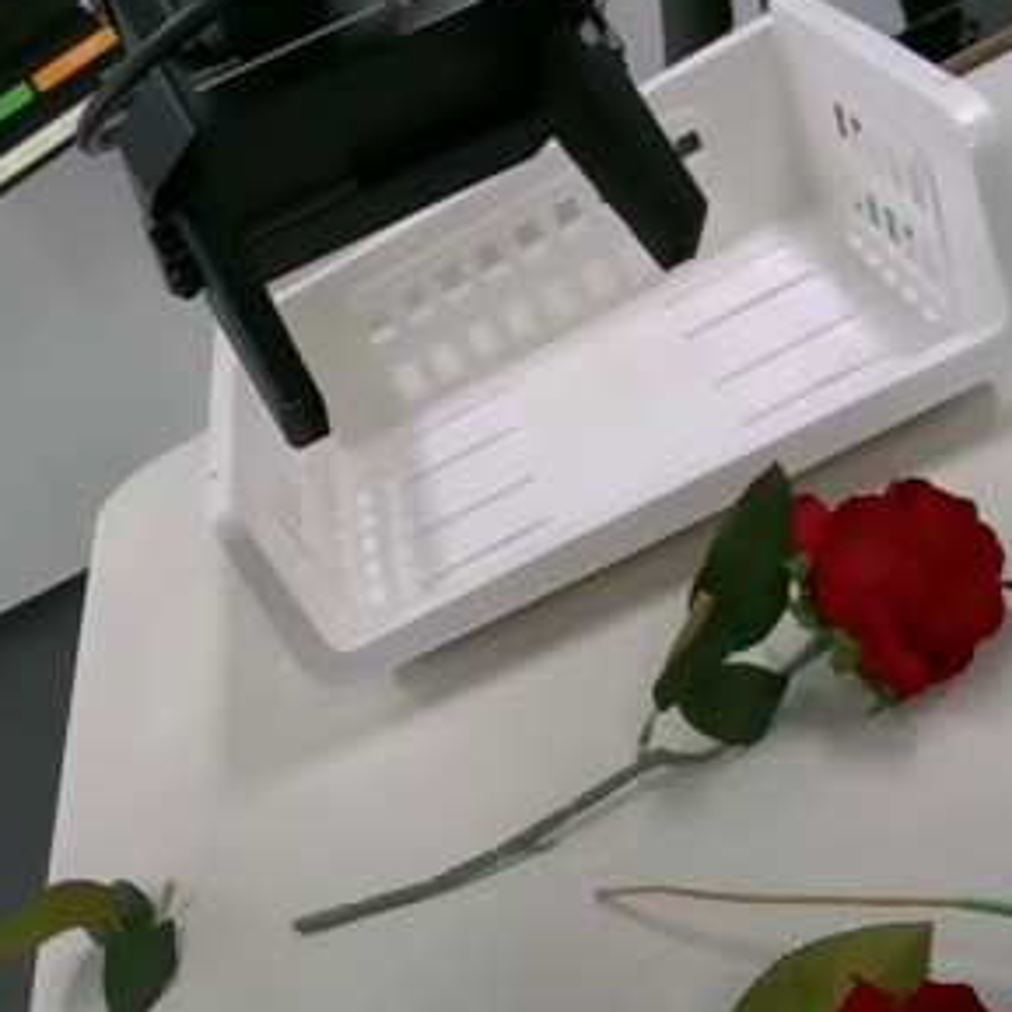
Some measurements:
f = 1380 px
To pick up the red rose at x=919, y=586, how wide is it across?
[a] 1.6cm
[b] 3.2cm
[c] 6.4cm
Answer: [c]
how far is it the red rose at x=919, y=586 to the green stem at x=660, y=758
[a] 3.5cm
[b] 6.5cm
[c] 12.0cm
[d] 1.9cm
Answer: [c]
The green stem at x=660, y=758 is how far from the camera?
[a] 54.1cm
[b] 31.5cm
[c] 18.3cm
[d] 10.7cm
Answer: [a]
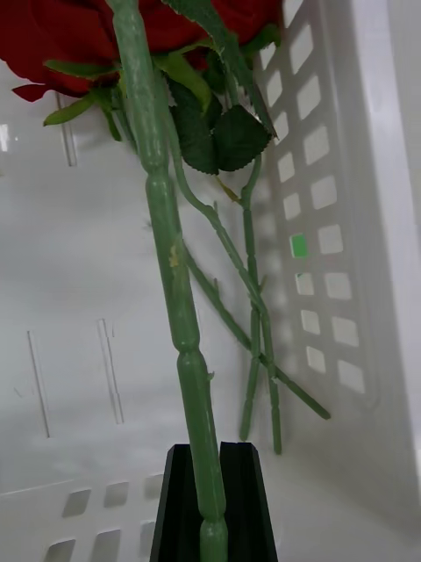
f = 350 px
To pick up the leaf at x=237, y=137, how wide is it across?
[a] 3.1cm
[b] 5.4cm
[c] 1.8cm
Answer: [a]
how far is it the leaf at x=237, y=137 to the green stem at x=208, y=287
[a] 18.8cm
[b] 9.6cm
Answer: [b]
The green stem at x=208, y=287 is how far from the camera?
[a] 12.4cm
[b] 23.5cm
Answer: [b]
